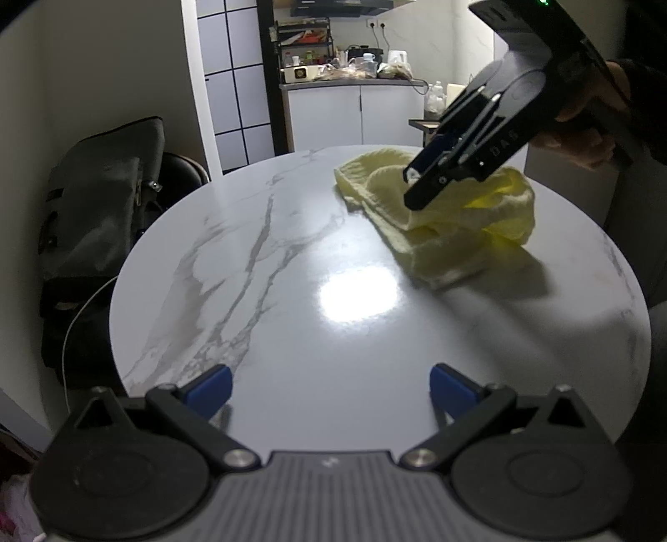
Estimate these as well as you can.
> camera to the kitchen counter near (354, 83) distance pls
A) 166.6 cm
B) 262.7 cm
A) 166.6 cm
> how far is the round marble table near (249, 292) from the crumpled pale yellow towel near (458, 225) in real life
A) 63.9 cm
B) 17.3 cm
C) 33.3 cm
B) 17.3 cm
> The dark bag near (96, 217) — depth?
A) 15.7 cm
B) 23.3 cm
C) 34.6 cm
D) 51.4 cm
D) 51.4 cm
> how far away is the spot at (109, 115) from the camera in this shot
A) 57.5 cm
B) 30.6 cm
A) 57.5 cm
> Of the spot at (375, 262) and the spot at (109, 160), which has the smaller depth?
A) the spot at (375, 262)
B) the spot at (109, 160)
A) the spot at (375, 262)
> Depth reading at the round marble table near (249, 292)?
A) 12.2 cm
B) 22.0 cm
B) 22.0 cm
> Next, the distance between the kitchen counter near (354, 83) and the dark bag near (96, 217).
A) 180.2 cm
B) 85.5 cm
A) 180.2 cm
